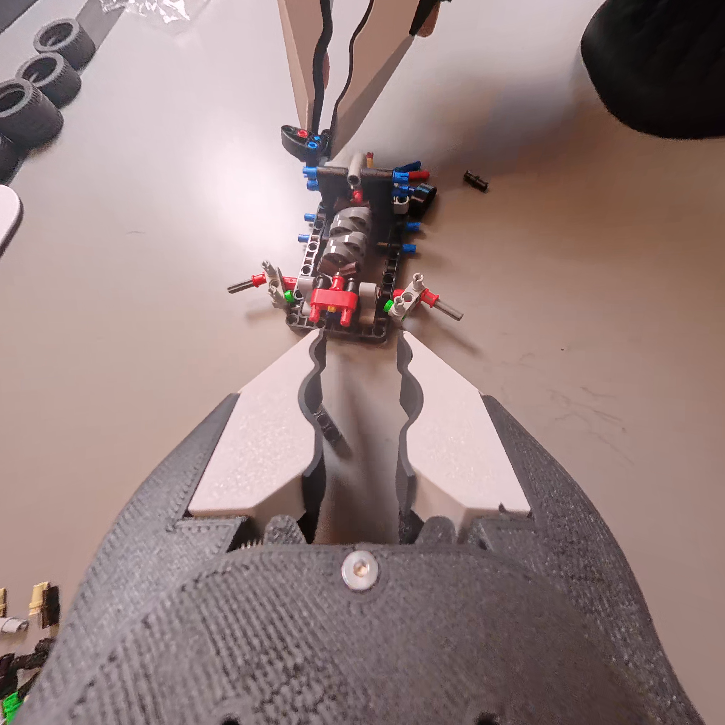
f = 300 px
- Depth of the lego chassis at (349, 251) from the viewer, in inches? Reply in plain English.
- The depth of the lego chassis at (349, 251) is 5.8 in.
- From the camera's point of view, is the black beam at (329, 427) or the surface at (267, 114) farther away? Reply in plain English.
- In terms of distance to the camera, between the surface at (267, 114) and the black beam at (329, 427) the larger belongs to the surface at (267, 114).
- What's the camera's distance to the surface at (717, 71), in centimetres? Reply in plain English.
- From the viewpoint of this photo, the surface at (717, 71) is 17.5 cm away.
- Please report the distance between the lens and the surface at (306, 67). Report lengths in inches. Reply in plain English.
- The camera is separated from the surface at (306, 67) by 5.7 in.
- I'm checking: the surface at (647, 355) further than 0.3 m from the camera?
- nope
